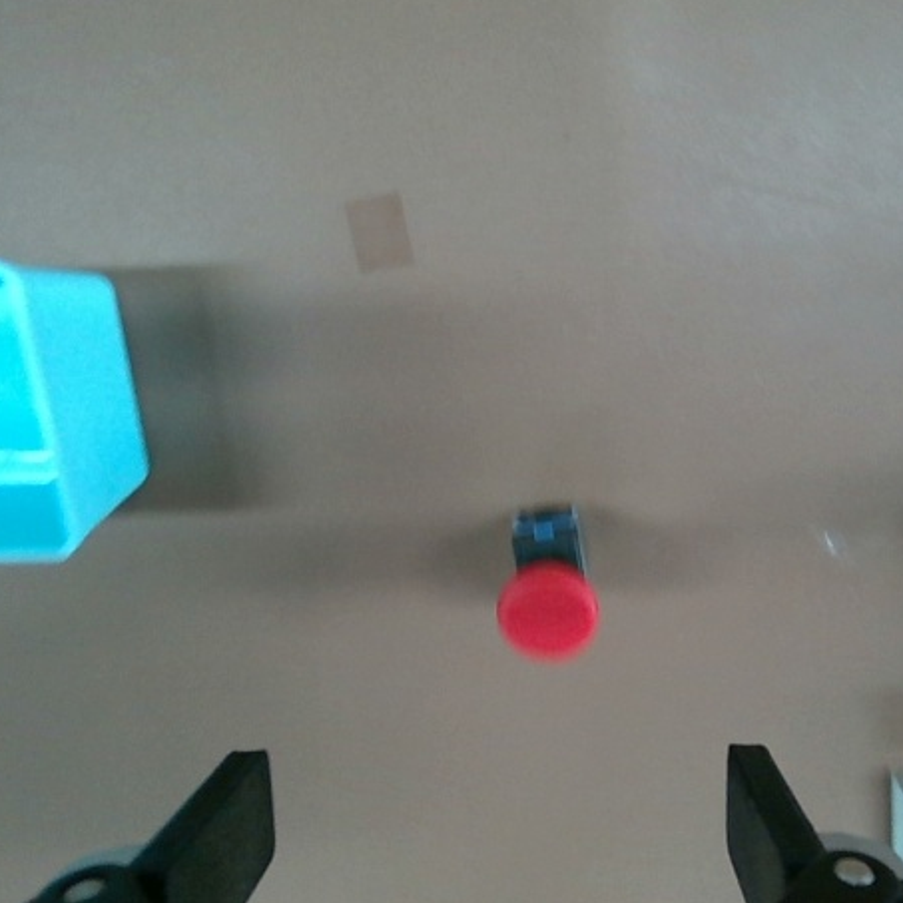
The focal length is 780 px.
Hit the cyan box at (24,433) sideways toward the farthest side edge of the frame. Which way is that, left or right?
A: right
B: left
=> A
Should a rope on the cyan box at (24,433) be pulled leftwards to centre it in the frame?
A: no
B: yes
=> A
